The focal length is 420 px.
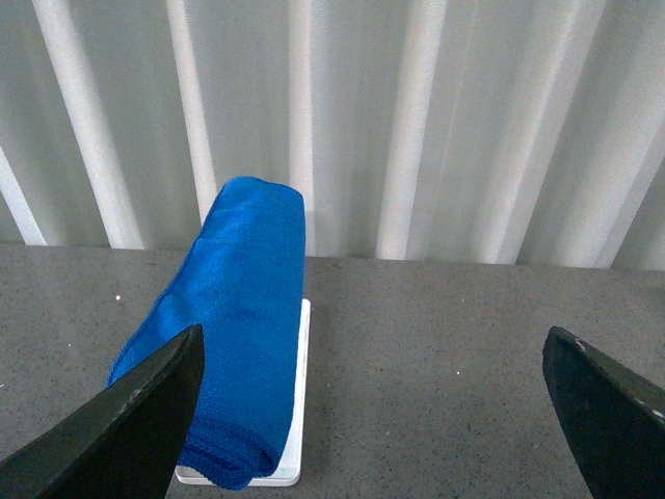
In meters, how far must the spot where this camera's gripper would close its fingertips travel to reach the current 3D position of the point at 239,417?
0.182

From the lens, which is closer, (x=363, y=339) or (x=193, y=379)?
(x=193, y=379)

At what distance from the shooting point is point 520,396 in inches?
17.89

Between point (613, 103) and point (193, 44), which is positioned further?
point (613, 103)

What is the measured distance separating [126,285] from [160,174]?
0.180m

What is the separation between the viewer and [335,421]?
1.369 feet

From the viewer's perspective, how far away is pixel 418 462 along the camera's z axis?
0.383 metres

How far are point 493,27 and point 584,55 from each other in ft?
0.399

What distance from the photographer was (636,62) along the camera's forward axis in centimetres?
52.5

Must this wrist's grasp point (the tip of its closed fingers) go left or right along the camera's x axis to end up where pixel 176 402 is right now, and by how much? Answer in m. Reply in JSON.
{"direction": "left", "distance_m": 0.041}

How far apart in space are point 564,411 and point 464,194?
595 millimetres

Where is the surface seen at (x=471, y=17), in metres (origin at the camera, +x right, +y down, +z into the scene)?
(0.169, -0.291, 0.502)

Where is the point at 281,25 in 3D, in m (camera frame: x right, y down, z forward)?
(-0.065, -0.289, 0.518)

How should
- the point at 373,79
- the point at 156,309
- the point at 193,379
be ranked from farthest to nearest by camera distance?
the point at 373,79
the point at 156,309
the point at 193,379

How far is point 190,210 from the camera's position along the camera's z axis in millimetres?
684

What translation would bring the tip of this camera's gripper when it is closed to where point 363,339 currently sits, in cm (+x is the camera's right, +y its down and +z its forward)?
(2.9, 8.3, 41.8)

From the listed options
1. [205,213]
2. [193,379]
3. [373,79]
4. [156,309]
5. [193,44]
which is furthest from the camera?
[205,213]

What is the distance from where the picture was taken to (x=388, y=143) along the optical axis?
0.599 meters

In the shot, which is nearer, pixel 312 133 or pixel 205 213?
pixel 312 133

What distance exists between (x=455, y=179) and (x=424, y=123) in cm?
11.2

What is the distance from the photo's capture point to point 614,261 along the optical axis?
2.307 feet

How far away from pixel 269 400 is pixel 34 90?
0.579 meters

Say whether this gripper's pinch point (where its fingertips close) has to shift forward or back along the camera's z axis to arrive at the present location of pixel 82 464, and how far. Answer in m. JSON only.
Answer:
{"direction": "back", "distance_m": 0.042}

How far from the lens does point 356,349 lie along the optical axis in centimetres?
50.5

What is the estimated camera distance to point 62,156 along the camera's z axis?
632mm

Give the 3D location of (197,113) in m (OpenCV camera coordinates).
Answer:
(-0.177, -0.187, 0.545)

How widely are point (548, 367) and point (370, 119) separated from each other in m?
0.535
